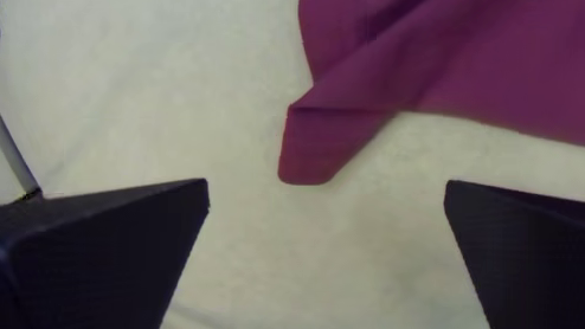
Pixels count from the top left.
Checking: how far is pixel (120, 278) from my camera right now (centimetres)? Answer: It's 7.4 centimetres away.
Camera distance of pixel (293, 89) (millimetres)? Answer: About 176 millimetres.
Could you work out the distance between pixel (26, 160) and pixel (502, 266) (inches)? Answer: roughly 10.6 inches
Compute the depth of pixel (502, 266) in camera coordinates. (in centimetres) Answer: 8.2 centimetres, roughly.
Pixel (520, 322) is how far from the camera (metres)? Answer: 0.074 metres, roughly.
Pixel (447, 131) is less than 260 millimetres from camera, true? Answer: yes
